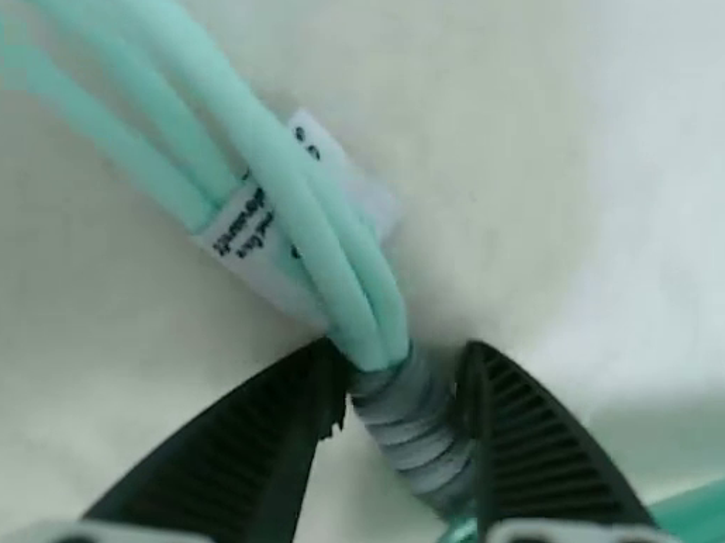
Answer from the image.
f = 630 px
So which is further, the spot at (90, 276) or the spot at (190, 529)? Tell me briefly.

The spot at (90, 276) lies farther out.

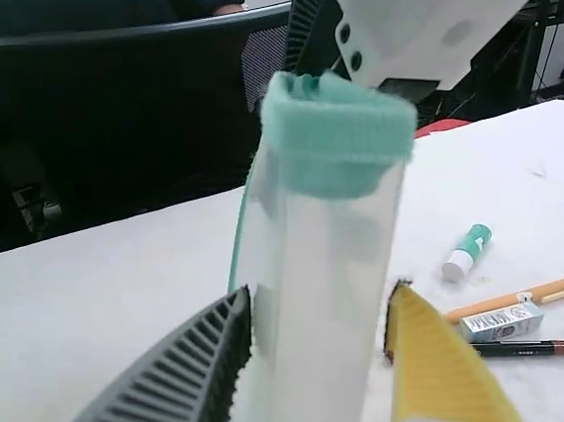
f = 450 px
So which is further, the spot at (558, 150) or the spot at (437, 389)? Tell me briefly.

The spot at (558, 150) lies farther out.

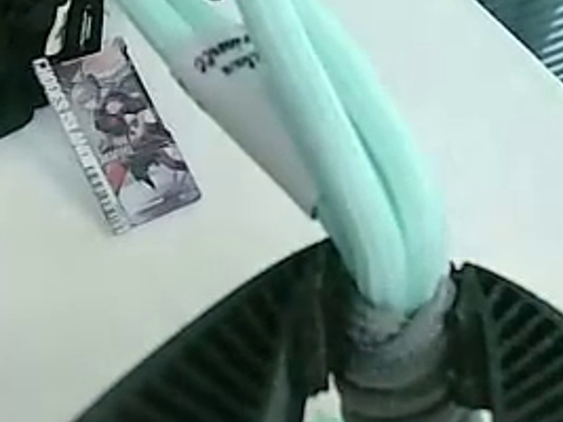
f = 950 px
So which is further, the spot at (462, 7) or the spot at (325, 152)? Tell me briefly.

The spot at (462, 7) lies farther out.

